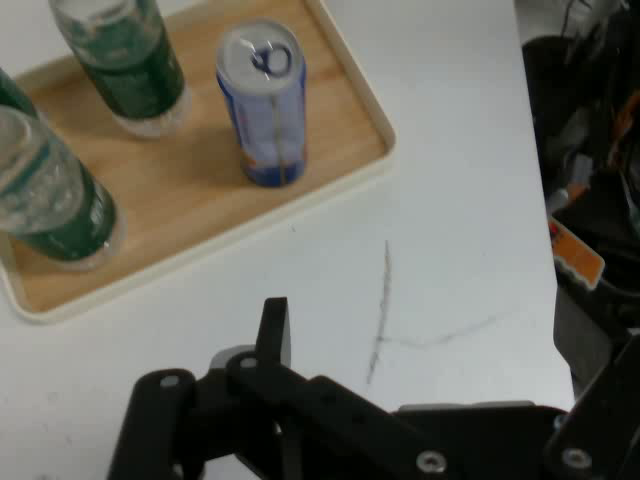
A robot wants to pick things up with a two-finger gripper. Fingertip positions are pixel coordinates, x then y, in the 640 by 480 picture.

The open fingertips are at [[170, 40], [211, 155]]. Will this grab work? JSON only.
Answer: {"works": false, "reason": "misses"}

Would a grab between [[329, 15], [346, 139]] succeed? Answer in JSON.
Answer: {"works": false, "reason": "misses"}

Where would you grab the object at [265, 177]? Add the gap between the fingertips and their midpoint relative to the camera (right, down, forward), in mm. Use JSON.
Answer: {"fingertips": [[203, 86], [321, 76]], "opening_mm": 72, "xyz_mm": [-35, -97, 371]}

